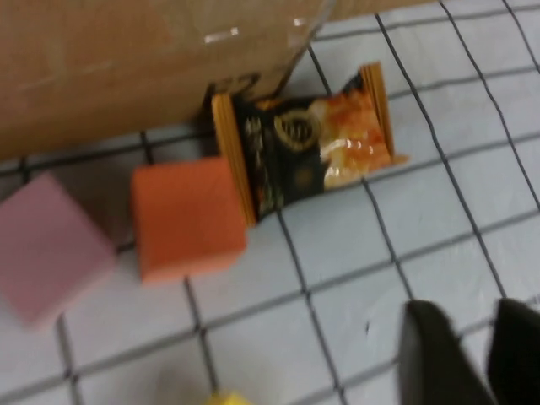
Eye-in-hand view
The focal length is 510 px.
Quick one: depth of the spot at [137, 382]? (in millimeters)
199
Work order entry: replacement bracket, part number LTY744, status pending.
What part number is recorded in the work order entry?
LTY744
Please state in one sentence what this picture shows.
The picture shows an orange cube, a pink cube and a small wrapped packet on a white surface with dark grid lines, beside a brown box.
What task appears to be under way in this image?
A gripper appears to be approaching small objects, possibly to pick one up.
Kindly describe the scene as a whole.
A white surface marked with dark grid lines holds two cubes, a black and orange wrapped packet, and a yellow item that is only partly visible. A brown cardboard-like box extends along the top, and a dark, blurred shape appears at the lower right.
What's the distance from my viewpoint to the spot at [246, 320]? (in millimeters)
218
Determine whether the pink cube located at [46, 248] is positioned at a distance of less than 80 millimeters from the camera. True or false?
False.
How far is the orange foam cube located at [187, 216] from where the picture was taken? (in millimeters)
196
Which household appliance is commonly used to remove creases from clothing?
An iron
